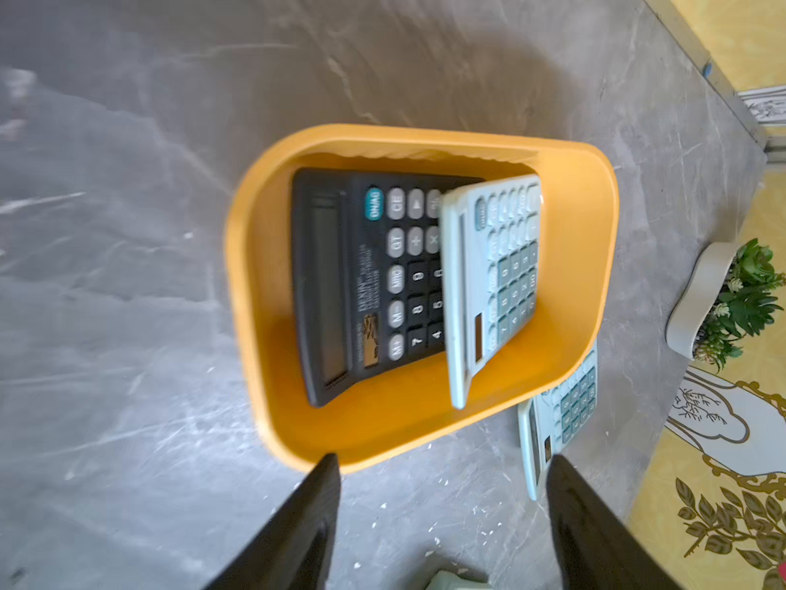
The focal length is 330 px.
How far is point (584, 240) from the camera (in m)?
0.263
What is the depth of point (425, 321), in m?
0.230
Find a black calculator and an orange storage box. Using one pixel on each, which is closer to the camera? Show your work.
Black calculator: pixel (365, 218), depth ~ 18.4 cm
Orange storage box: pixel (395, 410), depth ~ 20.9 cm
Comparison: 18.4 < 20.9
Closer: black calculator
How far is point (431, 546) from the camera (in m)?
0.337
